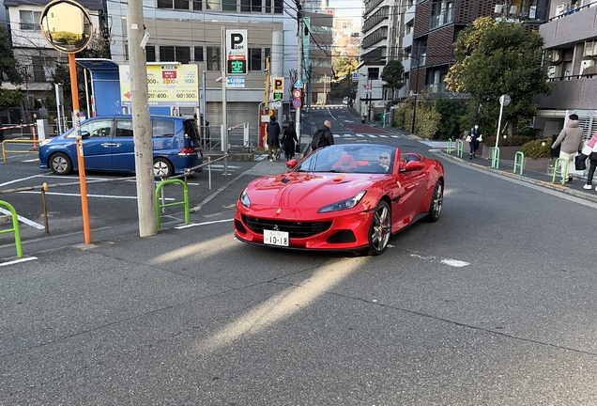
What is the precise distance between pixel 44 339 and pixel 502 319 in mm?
3803

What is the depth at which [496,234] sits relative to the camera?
705 cm

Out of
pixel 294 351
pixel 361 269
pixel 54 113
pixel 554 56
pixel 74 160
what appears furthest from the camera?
pixel 54 113

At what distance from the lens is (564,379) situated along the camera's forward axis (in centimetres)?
302

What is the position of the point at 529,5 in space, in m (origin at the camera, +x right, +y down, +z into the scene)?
(18.92, -16.16, 36.88)

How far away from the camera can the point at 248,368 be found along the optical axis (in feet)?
10.2

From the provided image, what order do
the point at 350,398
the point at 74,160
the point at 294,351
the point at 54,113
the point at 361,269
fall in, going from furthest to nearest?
1. the point at 54,113
2. the point at 74,160
3. the point at 361,269
4. the point at 294,351
5. the point at 350,398

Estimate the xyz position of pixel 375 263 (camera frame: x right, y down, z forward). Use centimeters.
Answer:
(93, 73, 545)

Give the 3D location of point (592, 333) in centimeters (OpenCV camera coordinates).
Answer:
(242, 107, 370)

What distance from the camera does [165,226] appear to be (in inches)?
296

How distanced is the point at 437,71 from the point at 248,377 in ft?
160

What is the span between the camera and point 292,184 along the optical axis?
586 centimetres

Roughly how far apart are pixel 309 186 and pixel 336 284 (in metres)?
1.47

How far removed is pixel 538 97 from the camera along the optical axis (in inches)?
891

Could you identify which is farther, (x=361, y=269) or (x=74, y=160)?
(x=74, y=160)

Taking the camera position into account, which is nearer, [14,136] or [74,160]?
[74,160]

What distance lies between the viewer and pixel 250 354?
3.30 metres

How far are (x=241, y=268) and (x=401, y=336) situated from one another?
224 cm

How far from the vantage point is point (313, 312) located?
13.3 feet

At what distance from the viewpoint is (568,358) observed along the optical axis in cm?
329

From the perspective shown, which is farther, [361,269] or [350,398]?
[361,269]

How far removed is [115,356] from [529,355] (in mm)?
3039

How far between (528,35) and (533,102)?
10.6ft
